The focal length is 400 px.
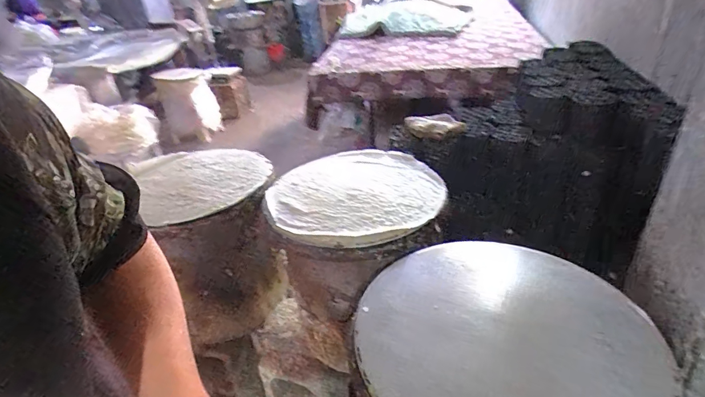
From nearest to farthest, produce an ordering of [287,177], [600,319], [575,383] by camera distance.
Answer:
[575,383], [600,319], [287,177]

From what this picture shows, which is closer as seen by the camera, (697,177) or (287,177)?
(697,177)

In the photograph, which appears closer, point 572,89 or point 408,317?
point 408,317

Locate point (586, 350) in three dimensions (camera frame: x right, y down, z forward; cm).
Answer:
(29.5, 19.1, 50.7)

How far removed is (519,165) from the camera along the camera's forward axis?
1082mm

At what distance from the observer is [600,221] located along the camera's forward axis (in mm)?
1004

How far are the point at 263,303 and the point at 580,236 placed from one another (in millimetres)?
857

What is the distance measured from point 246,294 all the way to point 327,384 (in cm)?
32.7

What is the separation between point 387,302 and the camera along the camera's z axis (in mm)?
611

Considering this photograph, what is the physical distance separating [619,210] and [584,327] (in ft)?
1.866

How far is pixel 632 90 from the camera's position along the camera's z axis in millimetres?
987

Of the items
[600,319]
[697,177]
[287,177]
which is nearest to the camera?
[600,319]

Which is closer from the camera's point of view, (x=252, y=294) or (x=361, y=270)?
(x=361, y=270)

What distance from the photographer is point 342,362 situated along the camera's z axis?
938 millimetres

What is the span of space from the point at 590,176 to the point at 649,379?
0.631 meters

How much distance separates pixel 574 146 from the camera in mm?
1003

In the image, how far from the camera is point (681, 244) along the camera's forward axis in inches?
24.87

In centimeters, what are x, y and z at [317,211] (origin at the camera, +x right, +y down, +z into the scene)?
(-7.4, 2.8, 85.1)

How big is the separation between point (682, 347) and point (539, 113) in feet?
2.239

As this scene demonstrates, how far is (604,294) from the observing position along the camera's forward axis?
588 millimetres

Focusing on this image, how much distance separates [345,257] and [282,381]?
1.866 feet

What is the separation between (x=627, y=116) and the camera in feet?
3.043

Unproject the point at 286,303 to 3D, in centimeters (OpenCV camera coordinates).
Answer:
(-19.1, 30.1, 115.7)
